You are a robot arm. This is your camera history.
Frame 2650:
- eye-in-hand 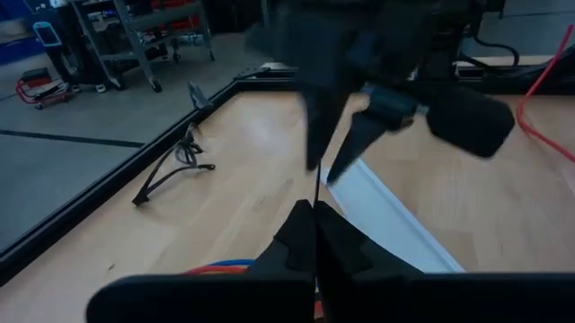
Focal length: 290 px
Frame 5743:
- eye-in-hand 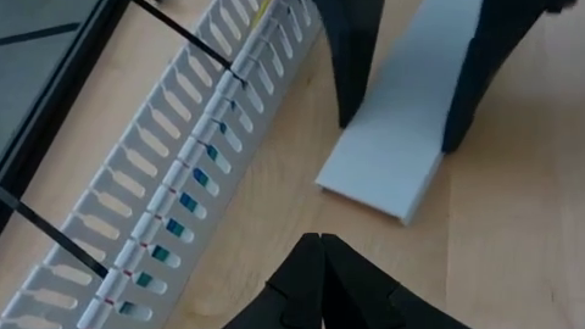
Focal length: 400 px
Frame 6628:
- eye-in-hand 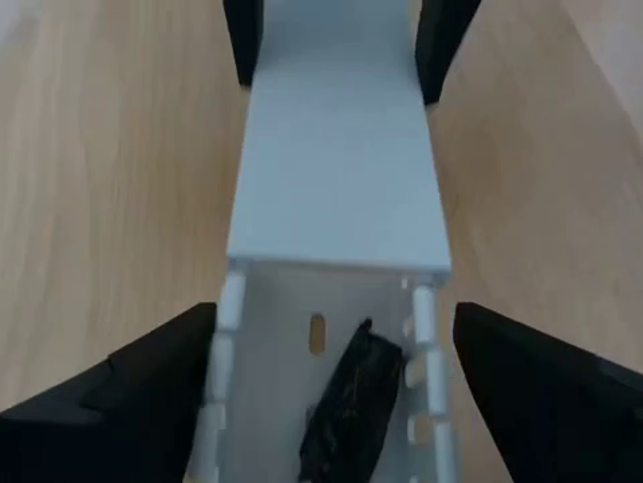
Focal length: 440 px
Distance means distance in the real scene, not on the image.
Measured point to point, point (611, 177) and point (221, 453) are 0.17 m apart.
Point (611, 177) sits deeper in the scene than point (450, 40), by 0.05 m.
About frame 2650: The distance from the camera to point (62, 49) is 3.12 m.
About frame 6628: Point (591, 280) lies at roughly 0.15 m from the camera.
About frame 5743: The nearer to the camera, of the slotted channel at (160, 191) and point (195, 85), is the slotted channel at (160, 191).
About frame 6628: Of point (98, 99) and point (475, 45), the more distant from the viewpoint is point (475, 45).
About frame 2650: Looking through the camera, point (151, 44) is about 3.19 m away.
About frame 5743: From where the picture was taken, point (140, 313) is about 0.19 m away.
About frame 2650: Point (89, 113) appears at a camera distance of 2.78 m.
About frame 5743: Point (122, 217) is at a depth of 0.22 m.
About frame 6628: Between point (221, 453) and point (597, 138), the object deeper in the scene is point (597, 138).
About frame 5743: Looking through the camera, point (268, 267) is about 0.19 m away.
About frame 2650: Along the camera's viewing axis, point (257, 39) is 0.20 m out.
